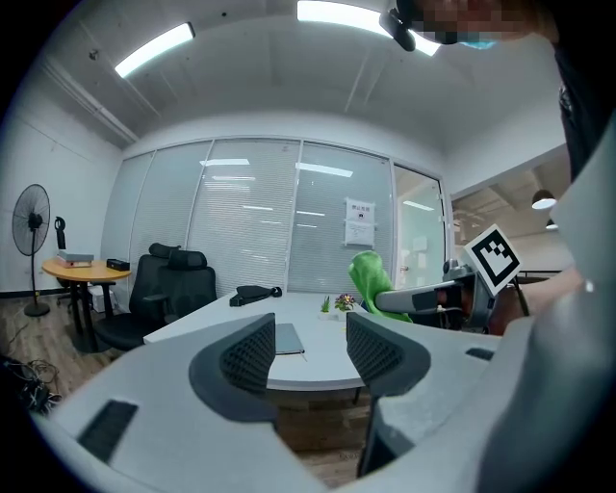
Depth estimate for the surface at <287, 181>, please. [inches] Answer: Looks like 54.5 inches.
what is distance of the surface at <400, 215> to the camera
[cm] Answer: That's 158.7 centimeters.
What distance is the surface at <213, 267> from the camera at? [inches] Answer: Approximately 49.0 inches.
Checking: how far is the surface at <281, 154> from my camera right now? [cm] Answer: 140.7 centimeters.
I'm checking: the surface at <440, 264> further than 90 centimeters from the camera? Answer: yes
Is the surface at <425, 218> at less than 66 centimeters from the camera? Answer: no
